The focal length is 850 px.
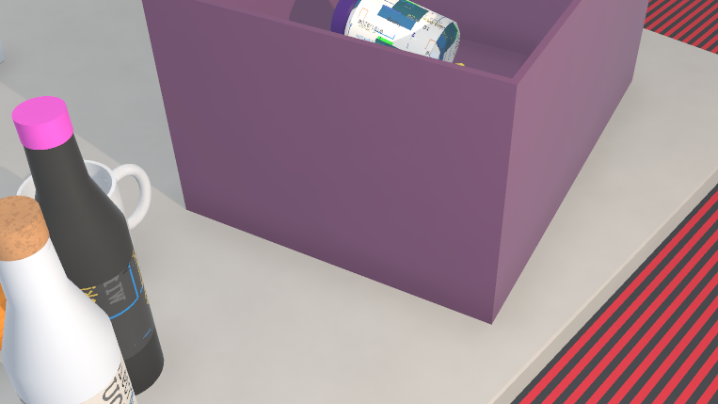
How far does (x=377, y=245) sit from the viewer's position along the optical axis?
67.4 cm

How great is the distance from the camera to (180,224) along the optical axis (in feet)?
2.506

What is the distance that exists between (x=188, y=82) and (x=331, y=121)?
0.431 ft

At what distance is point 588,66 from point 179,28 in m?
0.328

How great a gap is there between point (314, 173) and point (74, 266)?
202mm

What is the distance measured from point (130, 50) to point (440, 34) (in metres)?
0.438

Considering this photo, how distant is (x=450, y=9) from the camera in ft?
3.225

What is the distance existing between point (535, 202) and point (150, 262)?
327 mm

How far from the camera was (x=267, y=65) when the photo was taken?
61.9cm

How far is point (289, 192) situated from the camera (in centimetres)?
69.1

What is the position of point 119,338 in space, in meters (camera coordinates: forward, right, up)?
(0.581, -0.163, -0.093)

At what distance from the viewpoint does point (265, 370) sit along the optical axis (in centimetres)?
63.5

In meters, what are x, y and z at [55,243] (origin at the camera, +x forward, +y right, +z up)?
(0.526, -0.186, -0.025)

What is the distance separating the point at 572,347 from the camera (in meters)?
1.637

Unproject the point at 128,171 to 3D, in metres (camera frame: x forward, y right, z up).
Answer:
(0.701, -0.189, 0.025)

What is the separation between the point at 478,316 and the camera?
66.4 cm

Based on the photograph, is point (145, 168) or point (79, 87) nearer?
point (145, 168)

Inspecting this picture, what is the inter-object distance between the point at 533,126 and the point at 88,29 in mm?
659

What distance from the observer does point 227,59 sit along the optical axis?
0.636 m
